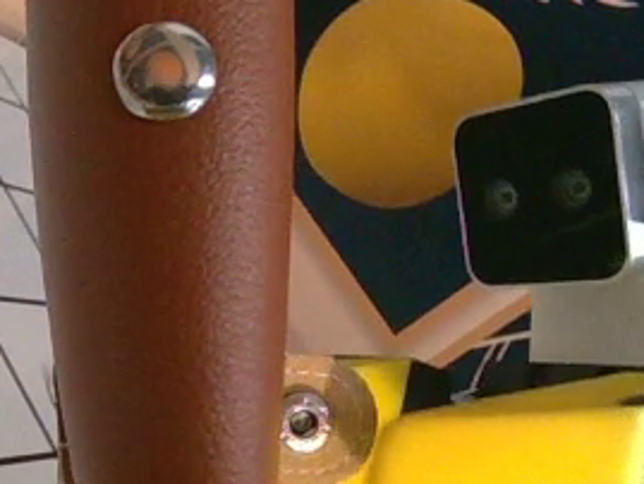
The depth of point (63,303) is 6.7 cm.
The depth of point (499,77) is 78.4 cm.
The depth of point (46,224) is 6.8 cm.
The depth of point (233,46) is 6.5 cm.
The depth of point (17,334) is 50.2 cm.
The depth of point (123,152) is 6.3 cm.
